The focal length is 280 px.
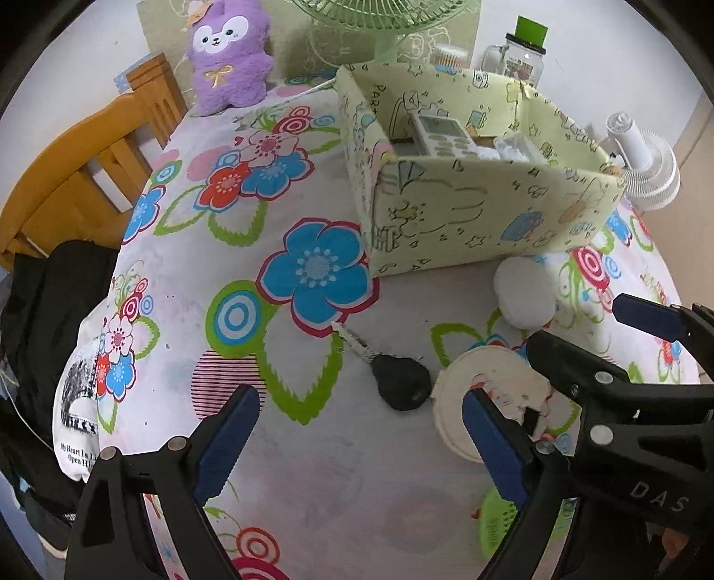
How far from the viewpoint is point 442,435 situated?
0.146 metres

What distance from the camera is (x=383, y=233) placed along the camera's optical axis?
0.462 feet

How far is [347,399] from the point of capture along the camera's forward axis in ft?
0.517

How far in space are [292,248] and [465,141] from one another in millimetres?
160

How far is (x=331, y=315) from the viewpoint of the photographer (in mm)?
178

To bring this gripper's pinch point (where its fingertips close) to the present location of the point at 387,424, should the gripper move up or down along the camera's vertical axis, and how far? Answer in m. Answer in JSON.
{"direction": "down", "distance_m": 0.032}

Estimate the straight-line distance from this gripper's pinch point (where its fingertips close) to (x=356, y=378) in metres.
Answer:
0.032

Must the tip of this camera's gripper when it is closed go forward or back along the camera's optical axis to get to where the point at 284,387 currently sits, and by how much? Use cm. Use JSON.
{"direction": "forward", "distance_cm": 2.9}

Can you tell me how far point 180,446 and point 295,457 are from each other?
0.303 feet

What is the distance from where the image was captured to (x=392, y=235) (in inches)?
5.53

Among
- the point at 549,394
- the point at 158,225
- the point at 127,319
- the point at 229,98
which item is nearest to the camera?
the point at 549,394

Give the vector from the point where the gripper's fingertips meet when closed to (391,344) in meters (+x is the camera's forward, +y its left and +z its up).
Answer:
(0.040, -0.020, 0.014)

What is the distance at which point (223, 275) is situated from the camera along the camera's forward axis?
19.0 centimetres

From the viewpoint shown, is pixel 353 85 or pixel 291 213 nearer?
pixel 353 85

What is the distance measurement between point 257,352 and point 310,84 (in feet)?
1.426

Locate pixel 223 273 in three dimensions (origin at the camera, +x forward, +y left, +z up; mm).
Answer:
(191, 105, 29)

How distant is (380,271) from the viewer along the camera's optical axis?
0.177 metres

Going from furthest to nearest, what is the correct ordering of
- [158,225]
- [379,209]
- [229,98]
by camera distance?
[229,98]
[158,225]
[379,209]

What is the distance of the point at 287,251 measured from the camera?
7.74 inches

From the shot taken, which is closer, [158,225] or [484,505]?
[484,505]

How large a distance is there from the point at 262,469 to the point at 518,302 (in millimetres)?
198

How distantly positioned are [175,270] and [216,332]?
0.077m

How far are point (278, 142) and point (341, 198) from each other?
12.4 centimetres

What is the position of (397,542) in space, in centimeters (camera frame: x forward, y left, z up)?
(12.2, -2.3, -14.1)

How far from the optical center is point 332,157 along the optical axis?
0.241m

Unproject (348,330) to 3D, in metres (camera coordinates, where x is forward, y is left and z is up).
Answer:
(0.173, 0.007, -0.012)

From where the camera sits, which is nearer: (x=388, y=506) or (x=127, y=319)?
(x=388, y=506)
